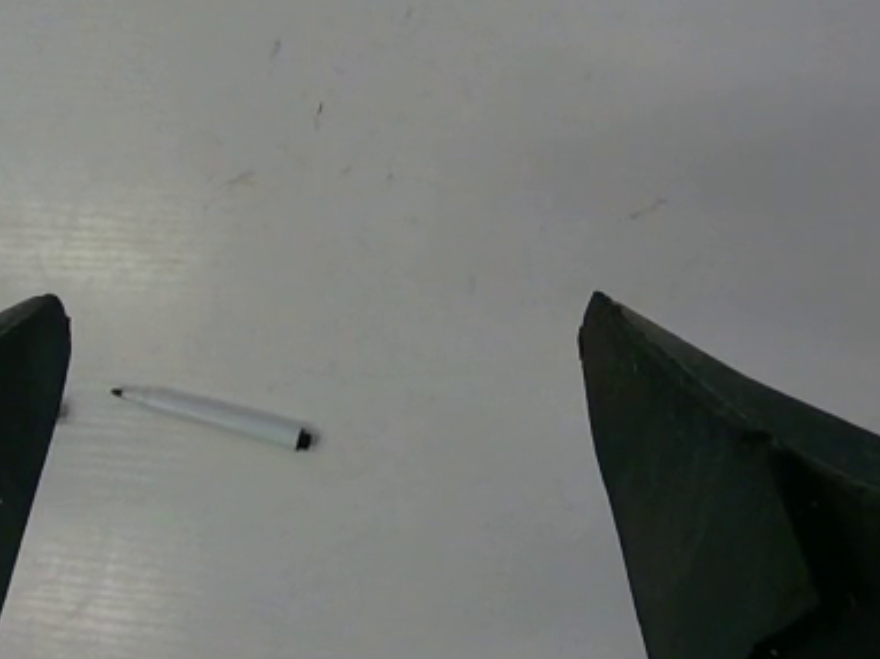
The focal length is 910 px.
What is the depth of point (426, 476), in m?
0.379
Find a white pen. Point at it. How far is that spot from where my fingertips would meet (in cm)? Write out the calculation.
Where the fingertips would meet: at (317, 320), depth ≈ 14.9 cm
White pen: at (249, 421), depth ≈ 38.4 cm
Ahead = object depth − fingertip depth = 38.4 − 14.9 = 23.5 cm
Right of the fingertips ≈ -3.8 cm
Down from the fingertips ≈ 7.2 cm
Straight-line distance = √(ahead² + right² + down²) = √(23.5² + (-3.8)² + 7.2²) = 24.9 cm
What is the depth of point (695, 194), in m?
0.394
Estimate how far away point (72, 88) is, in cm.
41.6
